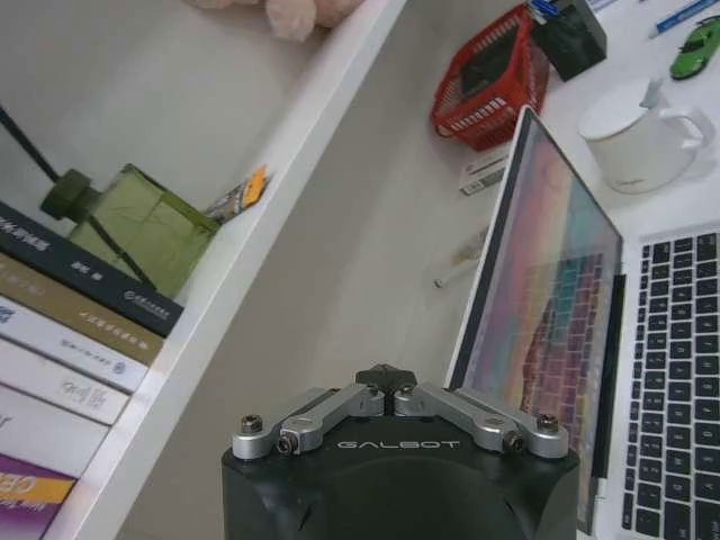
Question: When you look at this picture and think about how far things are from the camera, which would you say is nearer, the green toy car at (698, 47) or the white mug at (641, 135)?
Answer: The white mug

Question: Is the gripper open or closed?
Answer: The gripper looks closed, with its tips meeting in the middle.

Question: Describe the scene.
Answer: A tilted view shows a white desk with an open laptop, a white lidded mug, a red basket and a green toy car. On the left, a white shelf holds a row of books and a green glass bottle. Part of a black and silver gripper is visible at the bottom.

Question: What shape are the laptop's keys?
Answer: Most of the laptop's keys are roughly square with rounded corners.

